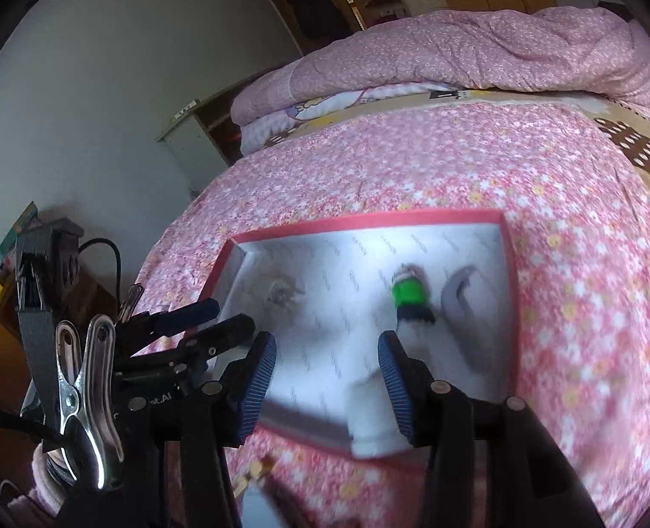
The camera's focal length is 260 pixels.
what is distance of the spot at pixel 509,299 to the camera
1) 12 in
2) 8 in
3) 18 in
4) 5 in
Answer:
4) 5 in
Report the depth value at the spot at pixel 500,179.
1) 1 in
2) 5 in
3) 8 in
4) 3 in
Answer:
3) 8 in
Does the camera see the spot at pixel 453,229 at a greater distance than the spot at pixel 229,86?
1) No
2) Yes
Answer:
1) No
